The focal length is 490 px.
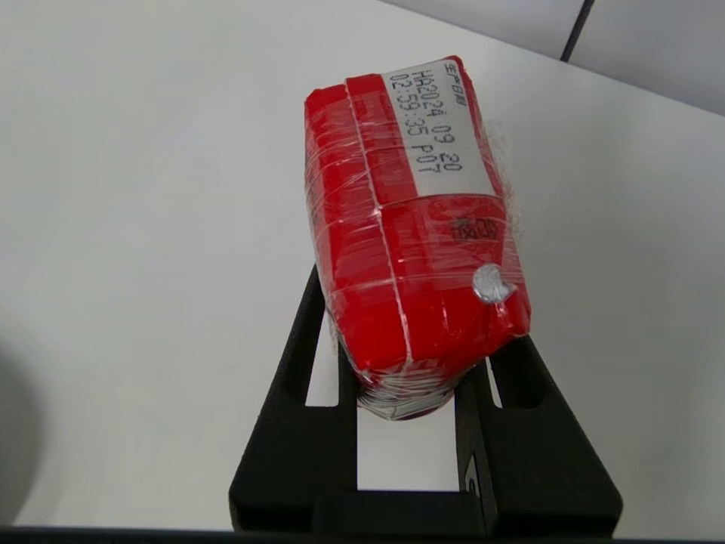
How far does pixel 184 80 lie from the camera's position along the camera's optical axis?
251 mm

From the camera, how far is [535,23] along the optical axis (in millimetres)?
231

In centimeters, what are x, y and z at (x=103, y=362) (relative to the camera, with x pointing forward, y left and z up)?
(19.7, 10.7, -3.7)

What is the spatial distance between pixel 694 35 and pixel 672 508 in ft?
0.602

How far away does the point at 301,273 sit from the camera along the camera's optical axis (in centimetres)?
20.7

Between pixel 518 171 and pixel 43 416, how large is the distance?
224mm

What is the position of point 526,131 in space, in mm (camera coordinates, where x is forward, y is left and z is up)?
(228, -76, 65)

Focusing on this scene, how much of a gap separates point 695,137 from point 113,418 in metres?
0.277

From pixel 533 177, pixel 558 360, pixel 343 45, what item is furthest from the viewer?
pixel 343 45

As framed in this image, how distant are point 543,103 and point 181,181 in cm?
17.5

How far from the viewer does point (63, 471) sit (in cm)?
18.2

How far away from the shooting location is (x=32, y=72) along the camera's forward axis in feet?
0.848

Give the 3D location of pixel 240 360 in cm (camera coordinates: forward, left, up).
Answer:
(19.5, 4.9, -3.5)

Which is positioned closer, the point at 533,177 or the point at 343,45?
the point at 533,177

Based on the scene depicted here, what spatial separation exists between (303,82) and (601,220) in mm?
155

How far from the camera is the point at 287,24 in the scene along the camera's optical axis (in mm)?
261

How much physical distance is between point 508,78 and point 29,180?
24.0cm

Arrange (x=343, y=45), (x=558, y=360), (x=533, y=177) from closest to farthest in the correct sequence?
(x=558, y=360), (x=533, y=177), (x=343, y=45)

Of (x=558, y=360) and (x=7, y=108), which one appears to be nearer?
(x=558, y=360)

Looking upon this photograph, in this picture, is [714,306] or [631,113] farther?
[631,113]

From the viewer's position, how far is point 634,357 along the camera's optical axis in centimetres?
18.7

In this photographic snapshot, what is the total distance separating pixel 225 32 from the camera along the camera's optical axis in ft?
0.860

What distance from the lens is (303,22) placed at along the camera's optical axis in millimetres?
261
